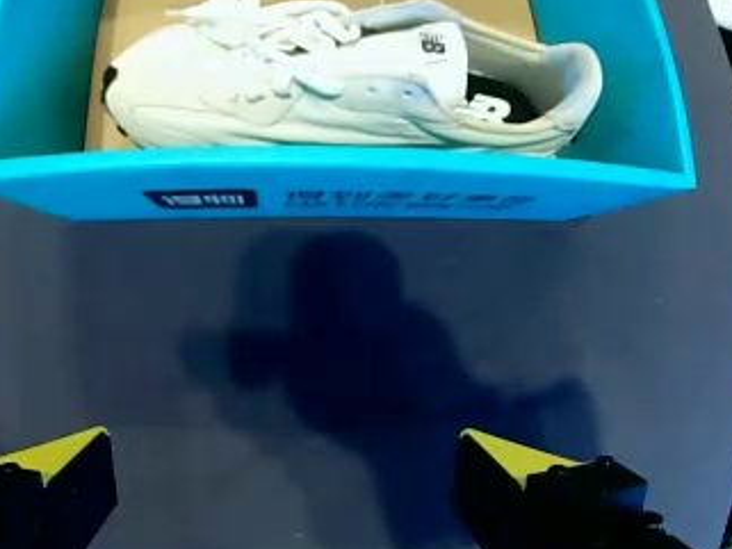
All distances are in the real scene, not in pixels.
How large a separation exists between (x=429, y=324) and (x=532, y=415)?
115 millimetres

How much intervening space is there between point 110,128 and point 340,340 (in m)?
0.218

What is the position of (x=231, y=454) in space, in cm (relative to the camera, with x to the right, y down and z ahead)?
(-8.9, 12.5, 30.4)

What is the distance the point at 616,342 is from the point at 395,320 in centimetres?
20.0

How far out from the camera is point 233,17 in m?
0.221

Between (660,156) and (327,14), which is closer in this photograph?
(327,14)

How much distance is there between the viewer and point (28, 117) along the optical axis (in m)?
0.199

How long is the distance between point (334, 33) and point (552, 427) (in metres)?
0.322

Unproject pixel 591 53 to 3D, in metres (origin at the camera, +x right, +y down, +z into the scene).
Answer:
(0.128, -0.118, 0.223)

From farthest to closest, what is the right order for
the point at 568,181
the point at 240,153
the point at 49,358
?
the point at 49,358
the point at 568,181
the point at 240,153

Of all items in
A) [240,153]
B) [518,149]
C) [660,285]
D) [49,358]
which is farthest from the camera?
[660,285]

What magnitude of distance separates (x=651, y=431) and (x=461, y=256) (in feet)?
0.852

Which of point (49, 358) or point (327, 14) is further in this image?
point (49, 358)

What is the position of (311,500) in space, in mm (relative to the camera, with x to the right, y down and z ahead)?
(-34, 161, 314)

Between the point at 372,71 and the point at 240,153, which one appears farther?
the point at 372,71

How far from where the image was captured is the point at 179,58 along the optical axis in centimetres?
23.4

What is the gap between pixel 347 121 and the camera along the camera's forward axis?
0.235m

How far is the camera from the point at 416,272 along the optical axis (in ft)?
1.088

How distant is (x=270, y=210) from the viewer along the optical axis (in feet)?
0.918

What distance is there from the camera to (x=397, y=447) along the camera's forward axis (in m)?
0.327

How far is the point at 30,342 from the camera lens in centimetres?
27.7

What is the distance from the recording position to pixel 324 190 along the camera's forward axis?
0.749 ft

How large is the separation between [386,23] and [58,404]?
0.325m
